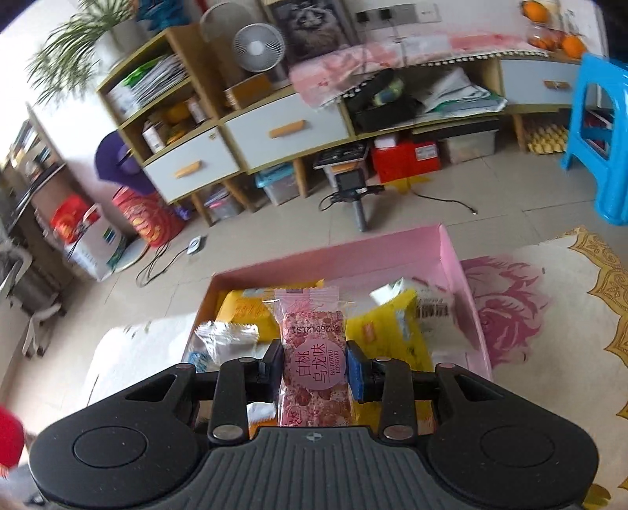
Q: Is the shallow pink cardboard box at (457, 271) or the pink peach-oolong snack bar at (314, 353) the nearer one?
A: pink peach-oolong snack bar
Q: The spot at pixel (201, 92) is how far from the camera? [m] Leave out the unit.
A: 0.753
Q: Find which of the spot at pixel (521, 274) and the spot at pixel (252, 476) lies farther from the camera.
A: spot at pixel (521, 274)
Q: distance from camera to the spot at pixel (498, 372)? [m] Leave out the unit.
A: 0.185
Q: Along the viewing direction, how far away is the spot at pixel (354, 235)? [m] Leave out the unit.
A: 0.856
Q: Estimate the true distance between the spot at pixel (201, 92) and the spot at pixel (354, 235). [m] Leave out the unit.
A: 0.684
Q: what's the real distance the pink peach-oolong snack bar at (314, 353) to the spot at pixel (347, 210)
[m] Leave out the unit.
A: 0.863
